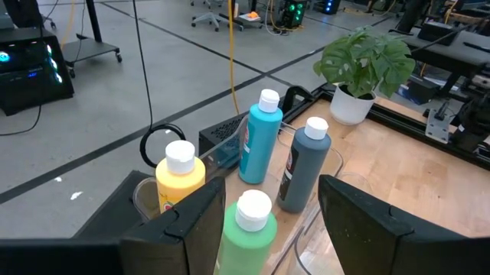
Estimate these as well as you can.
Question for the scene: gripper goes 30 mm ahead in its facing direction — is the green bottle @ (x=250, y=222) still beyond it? yes
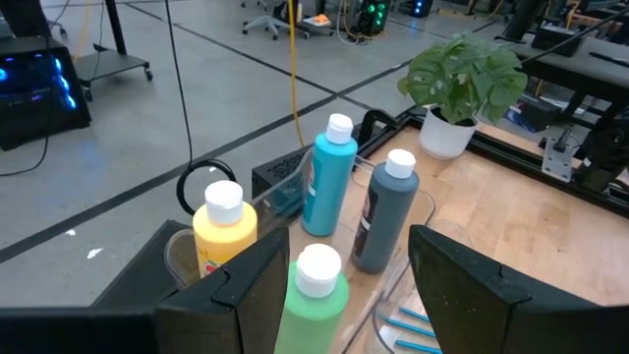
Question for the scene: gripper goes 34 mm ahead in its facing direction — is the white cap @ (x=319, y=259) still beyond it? yes
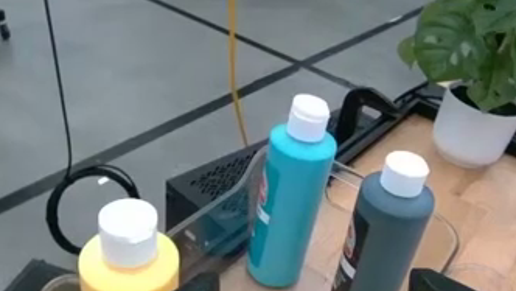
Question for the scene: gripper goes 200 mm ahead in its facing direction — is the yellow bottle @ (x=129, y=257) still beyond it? no
